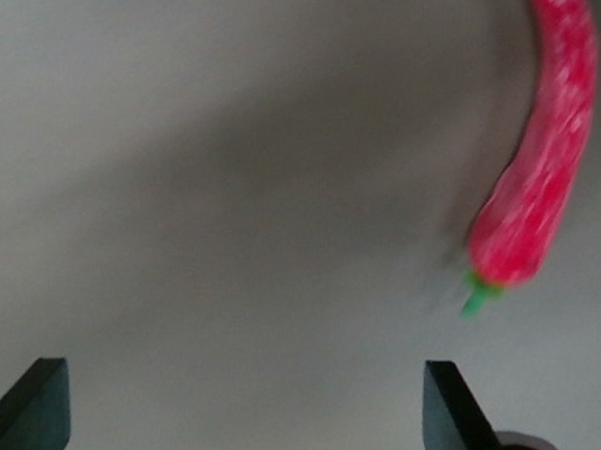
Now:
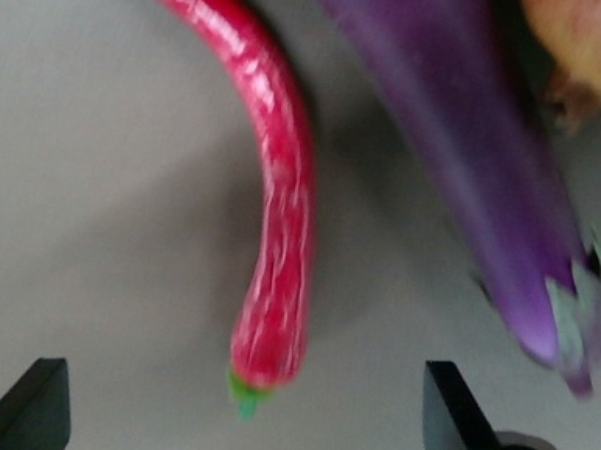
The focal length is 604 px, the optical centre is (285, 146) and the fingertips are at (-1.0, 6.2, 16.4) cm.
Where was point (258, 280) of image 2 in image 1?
[527, 189]
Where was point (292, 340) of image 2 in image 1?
[544, 242]
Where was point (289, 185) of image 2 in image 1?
[578, 108]
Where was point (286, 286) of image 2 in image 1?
[553, 194]
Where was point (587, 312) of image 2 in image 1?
out of view
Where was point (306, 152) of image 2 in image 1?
[596, 82]
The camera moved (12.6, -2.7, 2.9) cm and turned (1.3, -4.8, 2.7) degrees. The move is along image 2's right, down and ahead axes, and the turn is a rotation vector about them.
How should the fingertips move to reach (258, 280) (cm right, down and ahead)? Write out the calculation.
Same point in image 1: (527, 189)
Lens distortion: small
Without the rotation = (527, 189) rotated by (-1.3, 4.8, -2.7) degrees = (591, 192)
Disparity in x = 591 - 258 = 333 px
Pixels from centre = 591 - 285 = 306 px
Depth = (focal length × move right - pixels from centre × move ahead) / disparity = (604 × 12.6 - 306 × 2.9) / 333 = (7610.4 - 887.4) / 333 = 6723 / 333 = 20.2 cm
Right of the camera = (x - centre x) × depth / focal length = (258 - 285) × 20.2 / 604 = -0.9 cm
Down from the camera = (y - centre y) × depth / focal length = (280 - 146) × 20.2 / 604 = 4.5 cm
Offset = (right, down, depth) - fingertips = (-0.9, 4.5, 20.2) - (-1.0, 6.2, 16.4) = (0.1, -1.7, 3.8) cm
Between the fingers? no
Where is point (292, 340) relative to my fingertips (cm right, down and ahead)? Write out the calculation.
Same point in image 1: (544, 242)
Lens distortion: small
Without the rotation = (544, 242) rotated by (-1.3, 4.8, -2.7) degrees = (612, 246)
Disparity in x = 612 - 292 = 320 px
Pixels from centre = 612 - 285 = 327 px
Depth = (focal length × move right - pixels from centre × move ahead) / disparity = (604 × 12.6 - 327 × 2.9) / 320 = (7610.4 - 948.3) / 320 = 6662.1 / 320 = 20.8 cm
Right of the camera = (x - centre x) × depth / focal length = (292 - 285) × 20.8 / 604 = 0.2 cm
Down from the camera = (y - centre y) × depth / focal length = (340 - 146) × 20.8 / 604 = 6.7 cm
Offset = (right, down, depth) - fingertips = (0.2, 6.7, 20.8) - (-1.0, 6.2, 16.4) = (1.2, 0.5, 4.4) cm
Between the fingers? no
